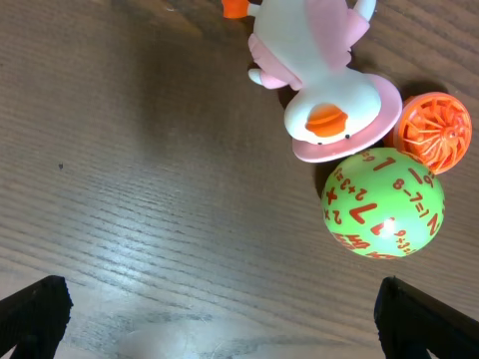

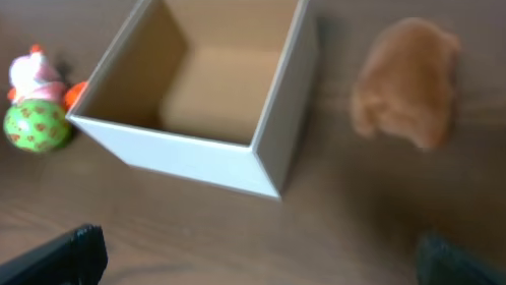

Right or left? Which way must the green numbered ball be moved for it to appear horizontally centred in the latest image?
Right.

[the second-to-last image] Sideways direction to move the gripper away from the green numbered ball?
Left.

